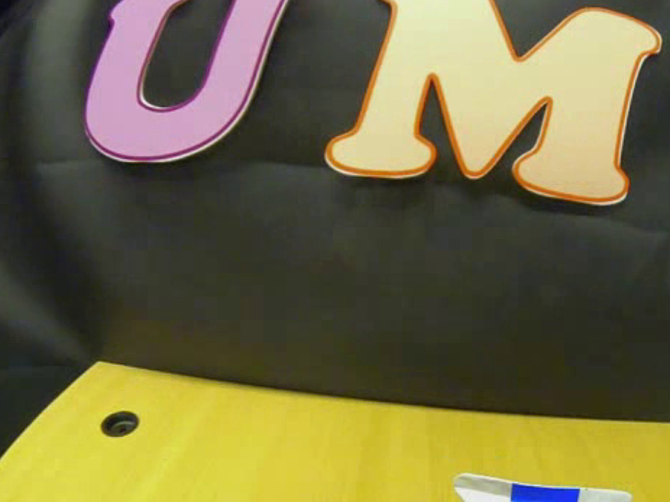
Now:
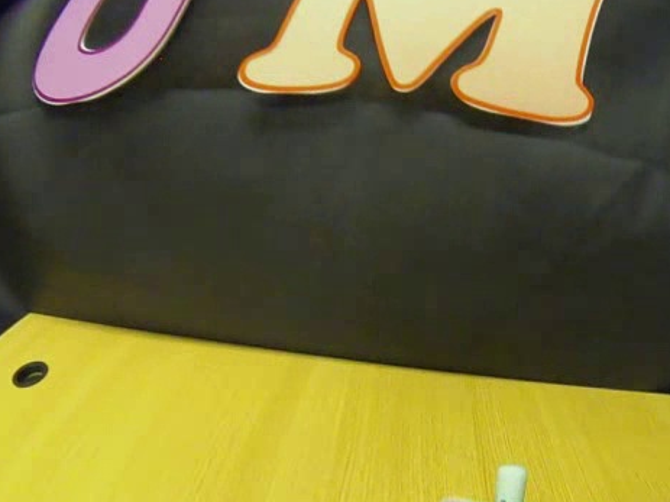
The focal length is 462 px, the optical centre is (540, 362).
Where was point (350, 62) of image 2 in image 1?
[427, 149]
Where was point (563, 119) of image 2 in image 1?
[605, 199]
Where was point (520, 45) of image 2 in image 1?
[569, 132]
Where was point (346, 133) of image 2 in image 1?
[422, 212]
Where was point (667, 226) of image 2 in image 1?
out of view
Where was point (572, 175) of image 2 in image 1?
[612, 247]
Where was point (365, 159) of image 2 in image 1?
[439, 236]
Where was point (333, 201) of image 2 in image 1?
[411, 271]
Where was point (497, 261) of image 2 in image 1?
[550, 319]
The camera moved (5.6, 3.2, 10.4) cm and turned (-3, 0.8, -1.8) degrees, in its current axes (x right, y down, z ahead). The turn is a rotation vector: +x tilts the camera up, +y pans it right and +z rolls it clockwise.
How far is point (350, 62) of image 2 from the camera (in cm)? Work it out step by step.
Same point in image 1: (427, 149)
Lens distortion: too large to triangulate
Depth ≈ 32.9 cm
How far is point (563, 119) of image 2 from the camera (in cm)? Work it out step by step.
Same point in image 1: (605, 199)
Lens distortion: too large to triangulate
Depth ≈ 42.3 cm
